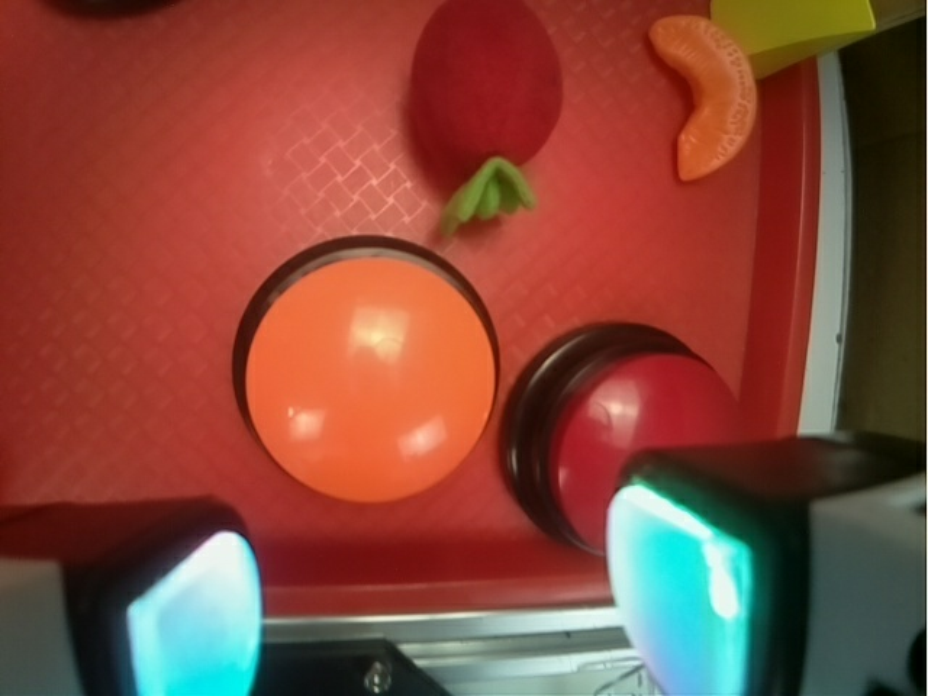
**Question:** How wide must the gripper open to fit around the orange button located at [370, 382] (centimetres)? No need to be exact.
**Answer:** 7 centimetres

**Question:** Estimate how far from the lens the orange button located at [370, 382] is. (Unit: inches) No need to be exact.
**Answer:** 5 inches

